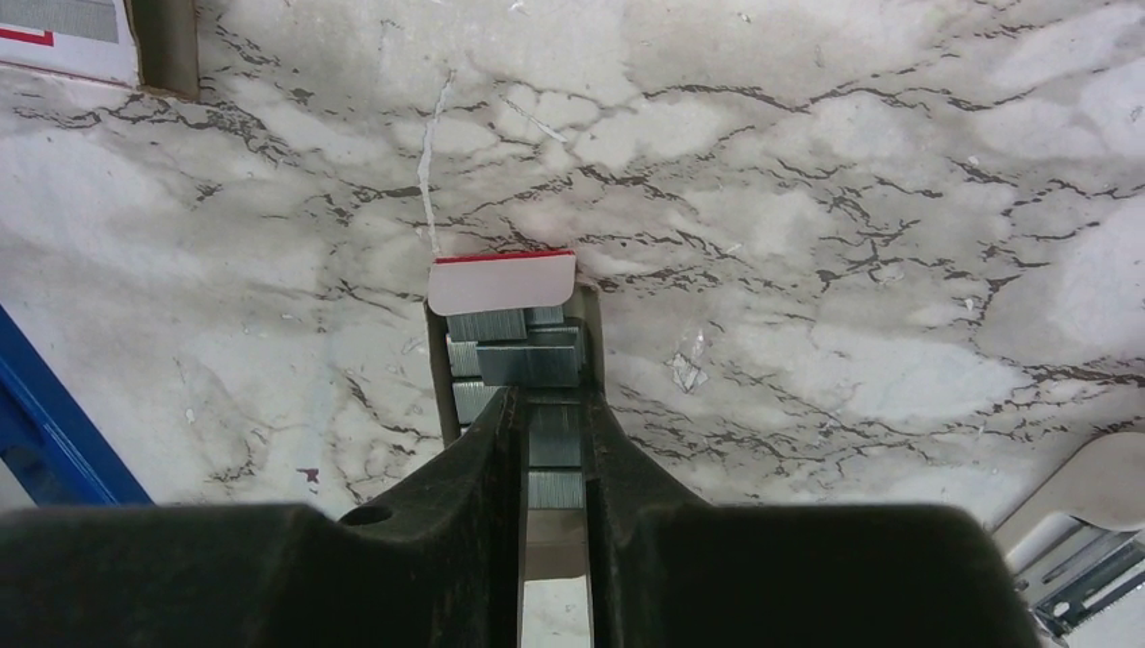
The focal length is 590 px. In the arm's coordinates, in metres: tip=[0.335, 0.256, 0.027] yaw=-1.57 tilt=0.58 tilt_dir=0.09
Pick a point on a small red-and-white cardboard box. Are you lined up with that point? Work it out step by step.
Small red-and-white cardboard box: pixel (112, 41)
Spot straight below the gripper: (555, 399)
Gap right in the picture: about -0.090 m
Gap up in the picture: about 0.084 m
Picture right, in the arm's axes = (cos(yaw), sin(yaw)) = (cos(-1.57), sin(-1.57)) = (0.001, -1.000)
Picture up, in the arm's axes = (-sin(yaw), cos(yaw)) = (1.000, 0.001)
Move = gap right * picture right + gap up * picture up = -0.090 * (0.001, -1.000) + 0.084 * (1.000, 0.001) = (0.084, 0.090) m
Goal = tip + move = (0.335, 0.256) + (0.084, 0.090) = (0.419, 0.346) m
Length of the move = sqrt(0.084^2 + 0.090^2) = 0.123 m
Lined up (within 0.02 m)? 0.123 >= 0.02, so no
